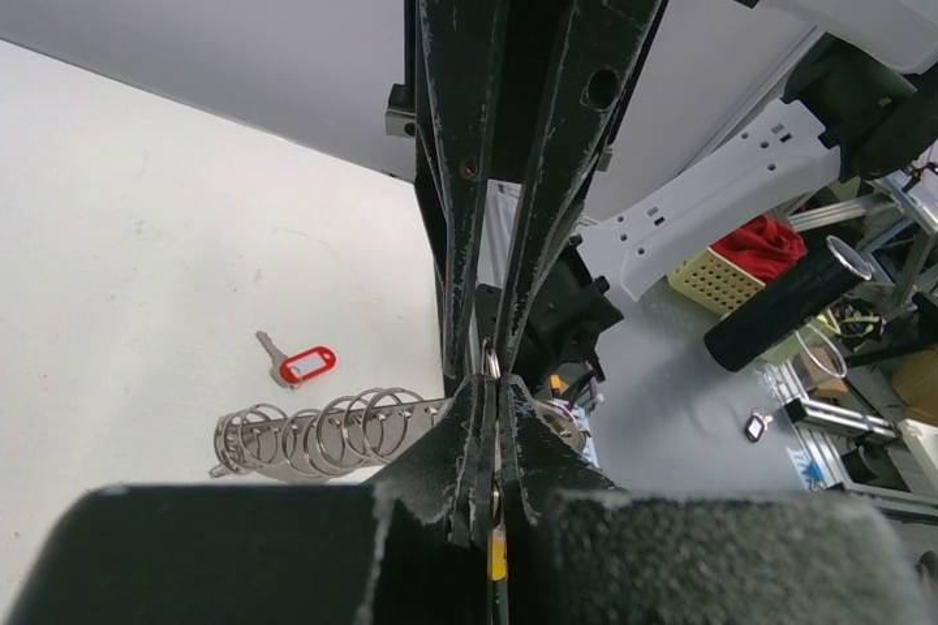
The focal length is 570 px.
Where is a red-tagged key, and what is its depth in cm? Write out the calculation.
Pixel: (314, 361)
Edge pixels: (282, 374), (334, 354)
Size in the image = sqrt((334 - 282)**2 + (374 - 354)**2) = 56 px
Physical size ~ 4.5 cm
Distance = focal length * physical size / size in the image = 570 * 4.5 / 56 = 45.8 cm
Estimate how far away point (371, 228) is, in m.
0.583
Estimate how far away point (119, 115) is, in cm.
50.5
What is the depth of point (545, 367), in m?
0.524
